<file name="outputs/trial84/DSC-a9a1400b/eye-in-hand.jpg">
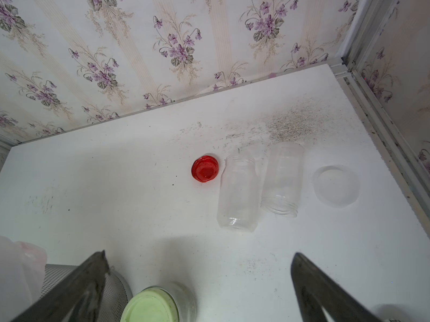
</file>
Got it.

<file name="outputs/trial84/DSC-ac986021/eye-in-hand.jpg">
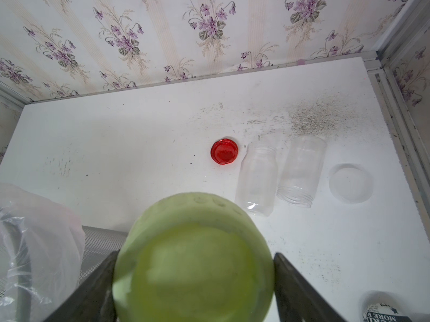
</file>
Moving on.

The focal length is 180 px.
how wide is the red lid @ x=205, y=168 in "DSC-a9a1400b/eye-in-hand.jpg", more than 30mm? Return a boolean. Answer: True
